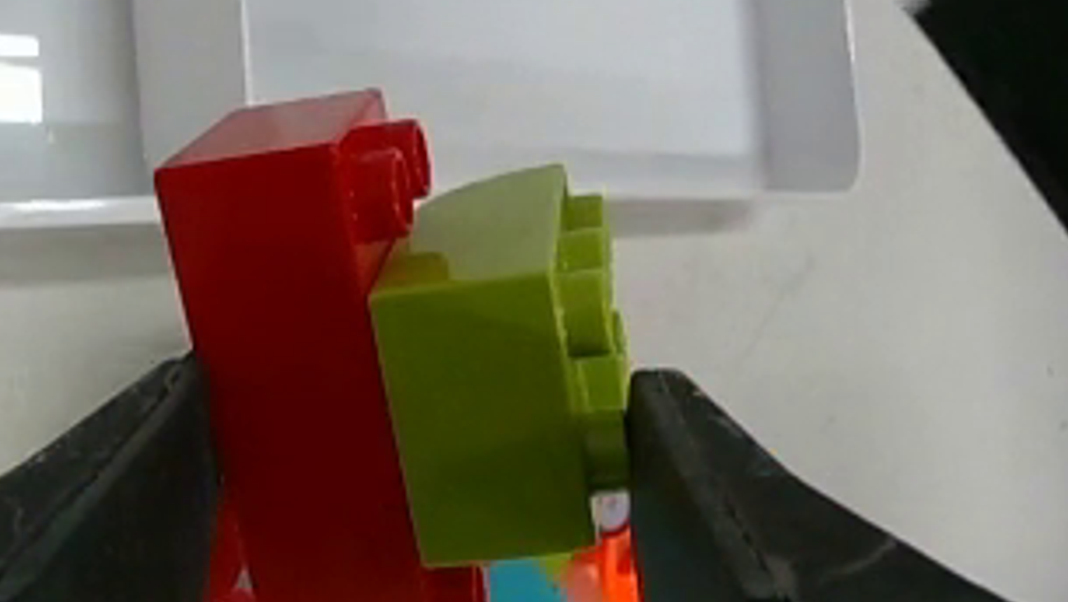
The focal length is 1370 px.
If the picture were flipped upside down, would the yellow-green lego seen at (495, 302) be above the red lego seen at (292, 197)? yes
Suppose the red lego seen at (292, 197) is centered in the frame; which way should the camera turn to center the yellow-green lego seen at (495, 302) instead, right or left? right
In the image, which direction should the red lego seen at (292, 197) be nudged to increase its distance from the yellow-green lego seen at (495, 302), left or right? left
